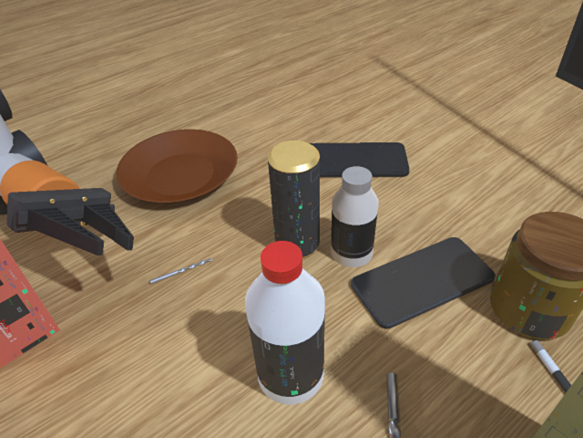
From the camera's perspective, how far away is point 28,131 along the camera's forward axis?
30.89 inches

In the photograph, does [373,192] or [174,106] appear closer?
[373,192]

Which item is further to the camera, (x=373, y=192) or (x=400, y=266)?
(x=400, y=266)

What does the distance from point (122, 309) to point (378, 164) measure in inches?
15.05

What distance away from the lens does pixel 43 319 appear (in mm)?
480

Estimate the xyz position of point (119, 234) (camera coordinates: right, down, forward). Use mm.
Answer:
(-167, 15, 467)

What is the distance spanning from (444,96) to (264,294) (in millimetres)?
599

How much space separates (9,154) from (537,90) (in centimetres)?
80.5

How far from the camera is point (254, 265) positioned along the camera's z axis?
557 millimetres

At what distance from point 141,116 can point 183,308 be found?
1.369 feet

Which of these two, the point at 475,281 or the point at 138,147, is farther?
the point at 138,147

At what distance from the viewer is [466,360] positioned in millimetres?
459

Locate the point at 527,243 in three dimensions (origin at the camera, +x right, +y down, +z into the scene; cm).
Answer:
(20.8, 2.1, 42.3)

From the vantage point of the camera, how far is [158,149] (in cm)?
71.3

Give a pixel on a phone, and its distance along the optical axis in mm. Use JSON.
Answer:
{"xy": [421, 281], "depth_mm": 520}

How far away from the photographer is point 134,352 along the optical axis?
1.574 feet

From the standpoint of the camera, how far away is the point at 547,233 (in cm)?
43.1

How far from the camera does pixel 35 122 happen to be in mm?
804

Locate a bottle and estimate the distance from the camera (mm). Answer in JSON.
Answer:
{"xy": [286, 326], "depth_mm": 354}
